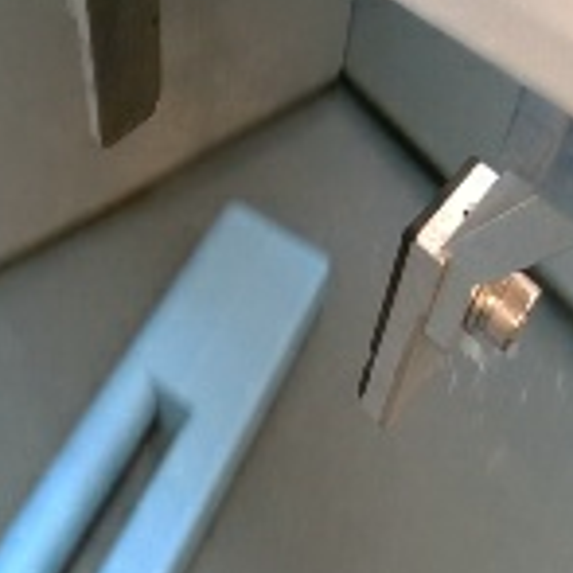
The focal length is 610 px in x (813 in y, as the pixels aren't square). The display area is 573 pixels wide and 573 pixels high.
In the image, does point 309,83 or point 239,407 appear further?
point 309,83

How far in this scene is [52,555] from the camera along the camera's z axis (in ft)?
0.595

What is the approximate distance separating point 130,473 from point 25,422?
44 millimetres

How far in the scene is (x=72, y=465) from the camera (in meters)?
0.194

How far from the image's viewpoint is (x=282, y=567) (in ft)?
0.680

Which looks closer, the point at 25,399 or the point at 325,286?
the point at 25,399

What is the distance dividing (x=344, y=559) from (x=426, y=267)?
0.123 m

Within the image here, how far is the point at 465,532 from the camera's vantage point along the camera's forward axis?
224 millimetres

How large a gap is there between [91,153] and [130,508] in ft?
0.404

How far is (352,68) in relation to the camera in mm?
338

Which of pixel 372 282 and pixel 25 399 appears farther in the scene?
pixel 372 282

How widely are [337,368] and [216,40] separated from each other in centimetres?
13.3

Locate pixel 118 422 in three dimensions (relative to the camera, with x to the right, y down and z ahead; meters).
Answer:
(-0.058, 0.035, 0.205)

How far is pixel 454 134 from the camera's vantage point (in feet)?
1.008

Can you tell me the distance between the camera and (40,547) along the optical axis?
0.180 metres

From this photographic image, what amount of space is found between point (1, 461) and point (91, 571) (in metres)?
0.048

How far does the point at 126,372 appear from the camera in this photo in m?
0.215

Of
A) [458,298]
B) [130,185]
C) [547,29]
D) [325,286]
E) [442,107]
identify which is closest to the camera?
[547,29]

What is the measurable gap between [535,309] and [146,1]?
20.6 cm

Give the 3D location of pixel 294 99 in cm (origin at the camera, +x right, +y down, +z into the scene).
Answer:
(0.3, -7.2, 32.5)

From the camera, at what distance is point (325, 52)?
0.333 metres

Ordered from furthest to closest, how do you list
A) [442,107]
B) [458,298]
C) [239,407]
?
[442,107]
[239,407]
[458,298]

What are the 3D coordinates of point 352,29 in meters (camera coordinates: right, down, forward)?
(0.034, -0.102, 0.341)
